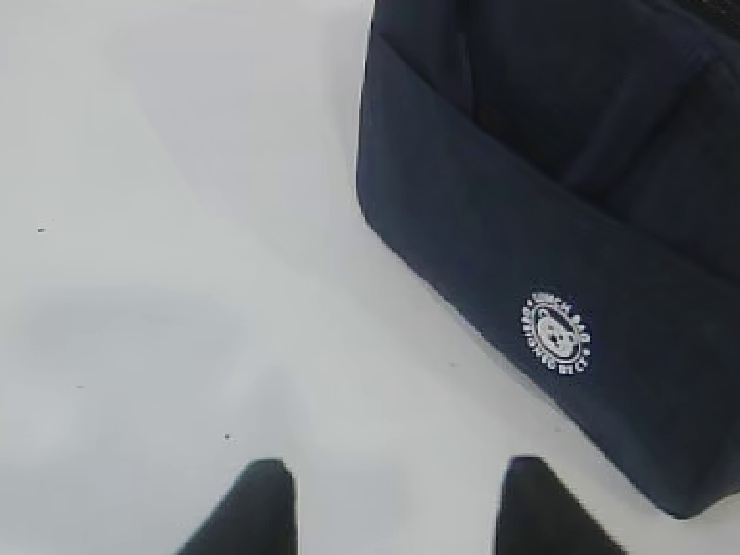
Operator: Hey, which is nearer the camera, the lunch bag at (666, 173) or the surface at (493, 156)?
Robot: the lunch bag at (666, 173)
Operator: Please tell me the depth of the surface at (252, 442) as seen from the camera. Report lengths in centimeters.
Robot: 38.9 cm
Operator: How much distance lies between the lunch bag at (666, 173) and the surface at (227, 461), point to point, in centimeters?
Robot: 20.3 cm
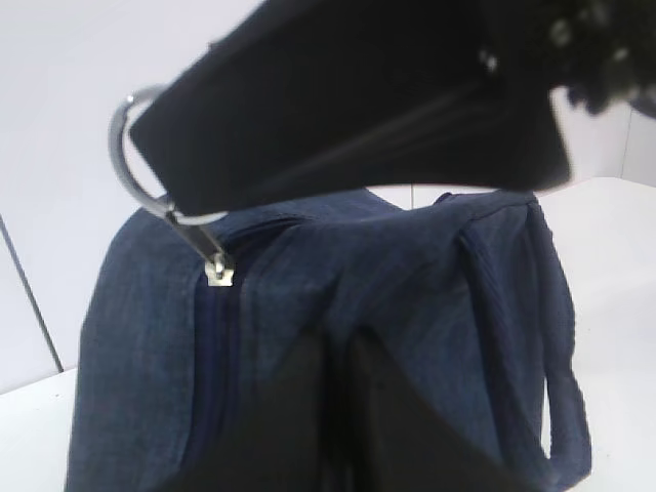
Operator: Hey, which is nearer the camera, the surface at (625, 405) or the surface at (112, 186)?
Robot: the surface at (625, 405)
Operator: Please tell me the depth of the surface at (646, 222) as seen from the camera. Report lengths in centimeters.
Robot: 61.0 cm
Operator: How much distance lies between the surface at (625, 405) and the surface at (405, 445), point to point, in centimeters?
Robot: 36.1 cm
